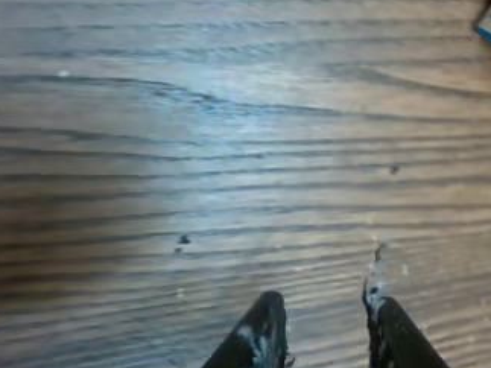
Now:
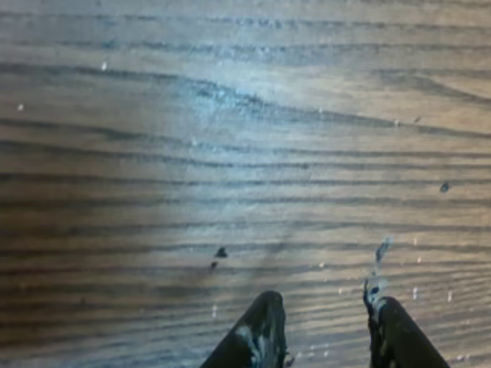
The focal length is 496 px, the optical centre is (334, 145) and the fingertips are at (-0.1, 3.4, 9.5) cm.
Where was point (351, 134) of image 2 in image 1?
[302, 124]
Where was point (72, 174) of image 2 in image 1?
[39, 173]
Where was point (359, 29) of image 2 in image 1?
[304, 27]
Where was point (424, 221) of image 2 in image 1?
[377, 201]
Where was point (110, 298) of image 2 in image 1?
[81, 285]
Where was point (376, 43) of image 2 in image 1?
[320, 39]
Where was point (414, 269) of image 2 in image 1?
[369, 247]
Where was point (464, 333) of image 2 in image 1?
[422, 304]
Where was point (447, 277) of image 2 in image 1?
[402, 253]
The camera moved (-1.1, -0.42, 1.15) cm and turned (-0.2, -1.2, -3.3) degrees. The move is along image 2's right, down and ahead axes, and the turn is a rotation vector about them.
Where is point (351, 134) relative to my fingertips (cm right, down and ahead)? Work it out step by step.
In image 1: (302, 124)
Lens distortion: small
With the camera's turn undone = (302, 124) rotated by (0.2, 1.2, 3.3) degrees = (314, 121)
Parallax in x = 314 - 351 = -37 px
Pixels from centre = 314 - 334 = -20 px
Depth = (focal length * move right - pixels from centre * move ahead) / parallax = (496 * (-1.1) - (-20) * 1.15) / (-37) = (-545.6 - (-23)) / (-37) = -522.6 / (-37) = 14.1 cm
Right of the camera = (x - centre x) * depth / focal length = (351 - 334) * 14.1 / 496 = 0.5 cm
Down from the camera = (y - centre y) * depth / focal length = (134 - 145) * 14.1 / 496 = -0.3 cm
From the fingertips = (right, down, depth) - fingertips = (0.5, -0.3, 14.1) - (-0.1, 3.4, 9.5) = (0.6, -3.7, 4.6) cm
Between the fingers? no
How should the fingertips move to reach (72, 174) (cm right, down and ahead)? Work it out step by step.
In image 1: (39, 173)
Lens distortion: small
With the camera's turn undone = (39, 173) rotated by (0.2, 1.2, 3.3) degrees = (52, 154)
Parallax in x = 52 - 72 = -20 px
Pixels from centre = 52 - 334 = -282 px
Depth = (focal length * move right - pixels from centre * move ahead) / parallax = (496 * (-1.1) - (-282) * 1.15) / (-20) = (-545.6 - (-324.3)) / (-20) = -221.3 / (-20) = 11.1 cm
Right of the camera = (x - centre x) * depth / focal length = (72 - 334) * 11.1 / 496 = -5.9 cm
Down from the camera = (y - centre y) * depth / focal length = (174 - 145) * 11.1 / 496 = 0.6 cm
From the fingertips = (right, down, depth) - fingertips = (-5.9, 0.6, 11.1) - (-0.1, 3.4, 9.5) = (-5.8, -2.8, 1.6) cm
Between the fingers? no
